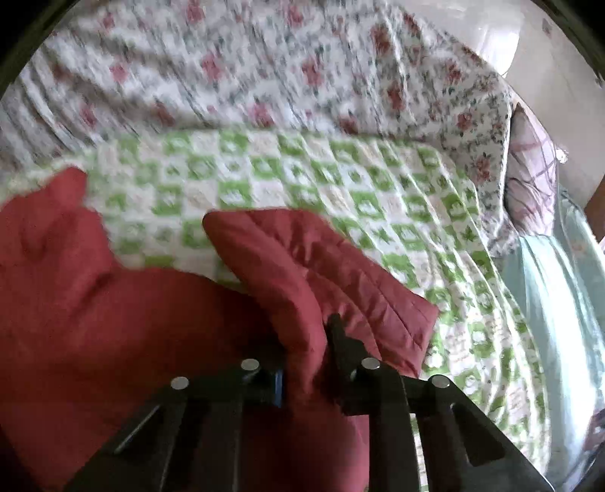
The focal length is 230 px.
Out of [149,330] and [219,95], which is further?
[219,95]

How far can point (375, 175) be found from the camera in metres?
0.277

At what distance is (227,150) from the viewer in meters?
0.245

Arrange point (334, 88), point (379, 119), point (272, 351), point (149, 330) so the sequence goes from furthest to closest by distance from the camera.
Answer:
1. point (379, 119)
2. point (334, 88)
3. point (149, 330)
4. point (272, 351)

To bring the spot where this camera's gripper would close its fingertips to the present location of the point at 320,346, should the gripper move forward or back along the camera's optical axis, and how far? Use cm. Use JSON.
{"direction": "back", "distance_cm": 4.0}

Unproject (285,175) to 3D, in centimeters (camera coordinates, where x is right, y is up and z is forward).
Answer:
(-2.3, 9.3, 24.7)

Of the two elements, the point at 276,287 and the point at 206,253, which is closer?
the point at 276,287

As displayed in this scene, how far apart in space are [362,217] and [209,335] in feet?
0.617

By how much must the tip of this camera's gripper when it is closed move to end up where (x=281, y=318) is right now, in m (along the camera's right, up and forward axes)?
(-0.011, 0.012, -0.034)

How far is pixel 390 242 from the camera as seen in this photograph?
23.0cm

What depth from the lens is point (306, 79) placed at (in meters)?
0.256

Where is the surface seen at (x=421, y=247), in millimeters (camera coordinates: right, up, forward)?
(127, 14, 236)

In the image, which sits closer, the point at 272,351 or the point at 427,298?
the point at 272,351

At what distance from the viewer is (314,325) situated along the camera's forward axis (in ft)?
0.309

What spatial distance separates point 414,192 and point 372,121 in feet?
0.452

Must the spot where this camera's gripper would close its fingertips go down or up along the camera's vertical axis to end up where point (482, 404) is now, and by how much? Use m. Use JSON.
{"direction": "down", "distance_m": 0.100}

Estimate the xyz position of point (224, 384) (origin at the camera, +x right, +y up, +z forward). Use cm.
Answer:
(-2.6, -4.0, 6.4)

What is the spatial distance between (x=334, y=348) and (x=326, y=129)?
0.308m

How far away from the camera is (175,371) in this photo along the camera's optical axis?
10.3 cm

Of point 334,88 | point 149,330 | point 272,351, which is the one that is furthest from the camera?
point 334,88

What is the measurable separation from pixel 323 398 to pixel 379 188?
250mm

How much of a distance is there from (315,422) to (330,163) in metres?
0.268

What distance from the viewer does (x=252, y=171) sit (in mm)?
240

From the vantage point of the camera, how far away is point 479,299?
20.0 cm

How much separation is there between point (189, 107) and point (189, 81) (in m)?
0.039

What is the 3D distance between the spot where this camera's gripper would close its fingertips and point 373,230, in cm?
14.1

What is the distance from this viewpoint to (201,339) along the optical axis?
0.377 feet
